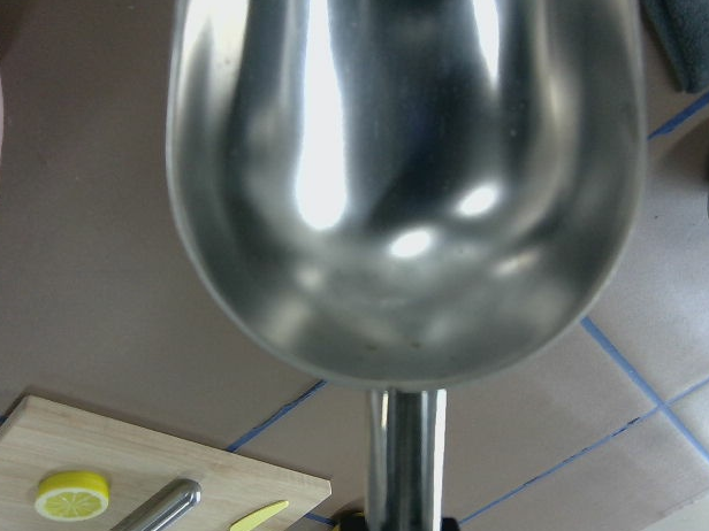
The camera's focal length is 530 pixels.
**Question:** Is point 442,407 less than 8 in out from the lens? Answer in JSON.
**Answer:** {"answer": true}

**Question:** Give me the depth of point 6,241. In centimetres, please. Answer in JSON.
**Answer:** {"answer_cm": 33}

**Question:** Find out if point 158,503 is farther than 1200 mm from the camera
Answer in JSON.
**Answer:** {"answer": false}

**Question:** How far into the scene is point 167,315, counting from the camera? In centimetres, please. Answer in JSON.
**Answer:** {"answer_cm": 40}

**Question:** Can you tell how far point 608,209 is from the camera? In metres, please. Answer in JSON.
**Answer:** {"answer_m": 0.13}

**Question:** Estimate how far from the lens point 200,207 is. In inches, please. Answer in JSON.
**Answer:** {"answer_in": 5}

